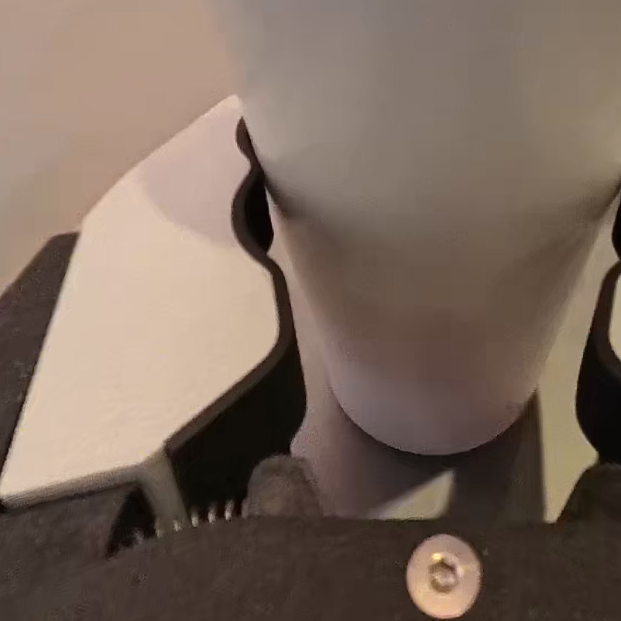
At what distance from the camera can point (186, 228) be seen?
9.5cm

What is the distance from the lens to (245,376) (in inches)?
3.01

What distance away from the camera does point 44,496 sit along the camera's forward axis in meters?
0.072

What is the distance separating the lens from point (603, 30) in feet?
0.179

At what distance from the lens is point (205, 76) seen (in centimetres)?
28.0

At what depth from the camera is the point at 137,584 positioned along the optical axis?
0.198 feet

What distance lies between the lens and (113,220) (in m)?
0.098
